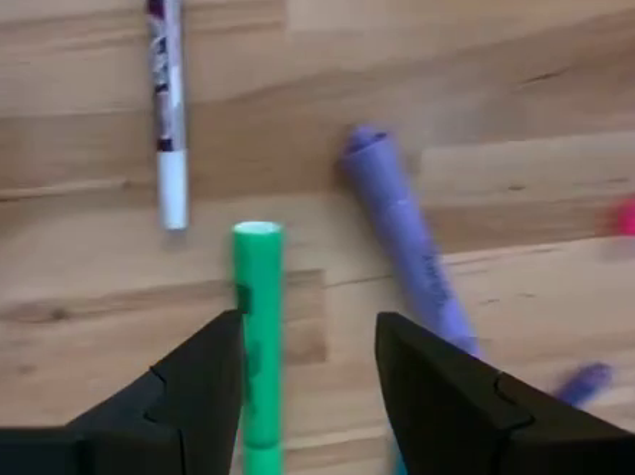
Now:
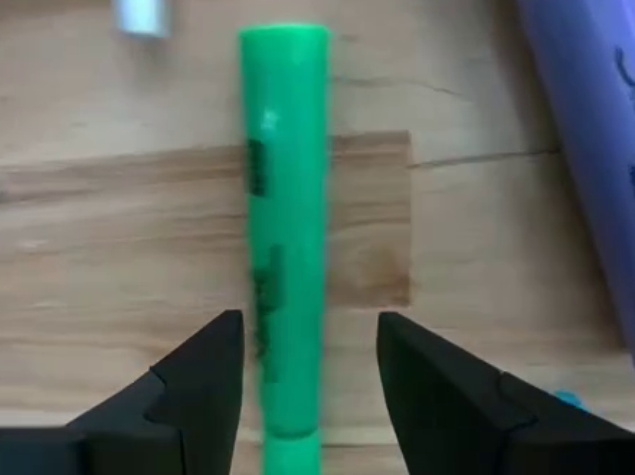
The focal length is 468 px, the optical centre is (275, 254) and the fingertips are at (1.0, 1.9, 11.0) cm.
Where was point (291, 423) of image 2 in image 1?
[264, 439]
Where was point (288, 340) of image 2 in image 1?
[262, 391]
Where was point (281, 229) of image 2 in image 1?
[259, 331]
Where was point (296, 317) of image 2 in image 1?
[267, 377]
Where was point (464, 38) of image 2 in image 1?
[345, 224]
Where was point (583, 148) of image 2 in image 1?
[405, 281]
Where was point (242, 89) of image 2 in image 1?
[232, 256]
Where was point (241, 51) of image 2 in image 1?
[232, 236]
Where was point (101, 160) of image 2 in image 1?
[138, 291]
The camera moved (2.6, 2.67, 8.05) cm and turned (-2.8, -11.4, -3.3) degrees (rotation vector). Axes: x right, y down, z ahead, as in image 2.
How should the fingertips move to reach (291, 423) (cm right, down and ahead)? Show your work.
In image 1: (264, 439)
Lens distortion: small
With the camera's turn undone = (264, 439) rotated by (2.8, 11.4, 3.3) degrees = (347, 417)
Disparity in x = 347 - 291 = 56 px
Pixels from centre = 347 - 275 = 72 px
Depth = (focal length · move right - pixels from centre · move ahead) / disparity = (468 · 2.6 - 72 · 8.05) / 56 = (1216.8 - 579.6) / 56 = 637.2 / 56 = 11.4 cm
Right of the camera = (x - centre x) · depth / focal length = (291 - 275) · 11.4 / 468 = 0.4 cm
Down from the camera = (y - centre y) · depth / focal length = (423 - 254) · 11.4 / 468 = 4.1 cm
Offset = (right, down, depth) - fingertips = (0.4, 4.1, 11.4) - (1.0, 1.9, 11.0) = (-0.6, 2.2, 0.4) cm
Would closing now pinch that exact spot? no
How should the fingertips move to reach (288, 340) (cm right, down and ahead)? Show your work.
In image 1: (262, 391)
Lens distortion: small
With the camera's turn undone = (262, 391) rotated by (2.8, 11.4, 3.3) degrees = (348, 370)
Disparity in x = 348 - 288 = 60 px
Pixels from centre = 348 - 275 = 73 px
Depth = (focal length · move right - pixels from centre · move ahead) / disparity = (468 · 2.6 - 73 · 8.05) / 60 = (1216.8 - 587.65) / 60 = 629.15 / 60 = 10.5 cm
Right of the camera = (x - centre x) · depth / focal length = (288 - 275) · 10.5 / 468 = 0.3 cm
Down from the camera = (y - centre y) · depth / focal length = (340 - 254) · 10.5 / 468 = 1.9 cm
Offset = (right, down, depth) - fingertips = (0.3, 1.9, 10.5) - (1.0, 1.9, 11.0) = (-0.7, 0.0, -0.5) cm
Would closing now pinch that exact spot? yes
